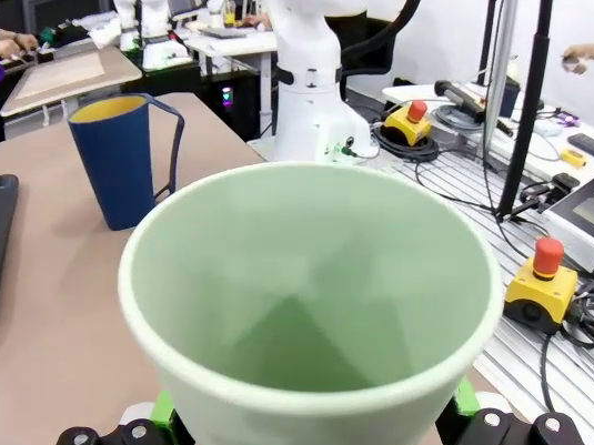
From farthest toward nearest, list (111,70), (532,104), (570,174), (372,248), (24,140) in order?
(111,70)
(570,174)
(24,140)
(532,104)
(372,248)

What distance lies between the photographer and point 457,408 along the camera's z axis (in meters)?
0.10

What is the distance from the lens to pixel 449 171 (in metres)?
0.78

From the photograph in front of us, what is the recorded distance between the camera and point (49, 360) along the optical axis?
0.24 metres

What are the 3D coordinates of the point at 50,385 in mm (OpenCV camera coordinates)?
(-170, 108, 223)

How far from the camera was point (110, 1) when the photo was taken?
350.5 cm

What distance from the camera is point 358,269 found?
4.98 inches

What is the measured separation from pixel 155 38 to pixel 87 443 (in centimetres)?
171.0

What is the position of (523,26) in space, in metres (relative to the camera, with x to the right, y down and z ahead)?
(1.388, -1.253, 2.022)

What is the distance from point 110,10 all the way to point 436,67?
328.7 centimetres

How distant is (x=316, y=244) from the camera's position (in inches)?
5.05

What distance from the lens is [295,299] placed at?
13.5cm

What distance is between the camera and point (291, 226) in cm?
12.6

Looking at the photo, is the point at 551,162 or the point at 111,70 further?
the point at 111,70

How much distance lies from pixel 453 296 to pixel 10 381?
29.1 centimetres

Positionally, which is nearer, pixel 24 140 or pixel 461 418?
pixel 461 418

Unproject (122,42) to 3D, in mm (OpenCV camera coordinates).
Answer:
(-1063, -1102, 2129)

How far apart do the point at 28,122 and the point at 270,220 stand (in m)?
3.58

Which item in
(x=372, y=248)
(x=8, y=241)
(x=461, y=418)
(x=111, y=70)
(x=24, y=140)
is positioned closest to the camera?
(x=461, y=418)

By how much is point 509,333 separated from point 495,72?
528mm

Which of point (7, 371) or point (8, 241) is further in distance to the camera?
point (8, 241)

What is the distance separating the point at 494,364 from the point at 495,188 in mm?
435

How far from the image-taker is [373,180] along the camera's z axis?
0.12 m
